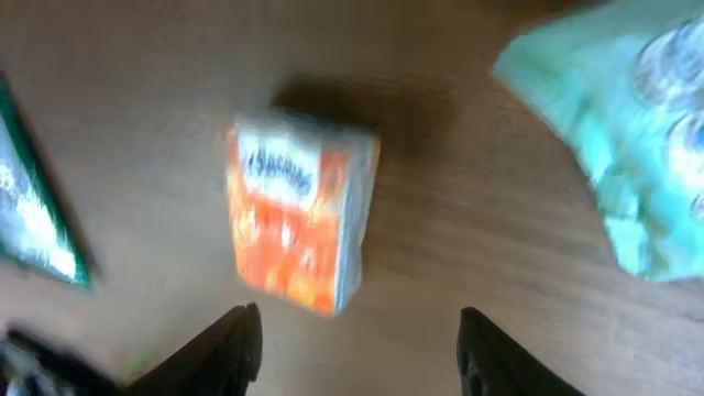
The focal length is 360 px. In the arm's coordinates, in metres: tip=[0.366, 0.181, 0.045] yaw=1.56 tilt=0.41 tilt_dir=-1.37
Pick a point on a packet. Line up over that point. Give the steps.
Packet: pixel (301, 164)
Spot straight below the gripper: (405, 220)
Gap right in the image ≈ -0.024 m
Gap up in the image ≈ 0.035 m
Image right, in the arm's axes = (cos(yaw), sin(yaw)) = (cos(1.56), sin(1.56)) = (0.011, 1.000)
Image up, in the arm's axes = (-sin(yaw), cos(yaw)) = (-1.000, 0.011)
Move = gap right × image right + gap up × image up = -0.024 × (0.011, 1.000) + 0.035 × (-1.000, 0.011) = (-0.035, -0.024) m
Target = tip + move = (0.366, 0.181) + (-0.035, -0.024) = (0.331, 0.157) m
Distance to move = √((-0.035)² + (-0.024)²) = 0.042 m
Lined up already (within 0.02 m)? 0.042 ≥ 0.02, so no
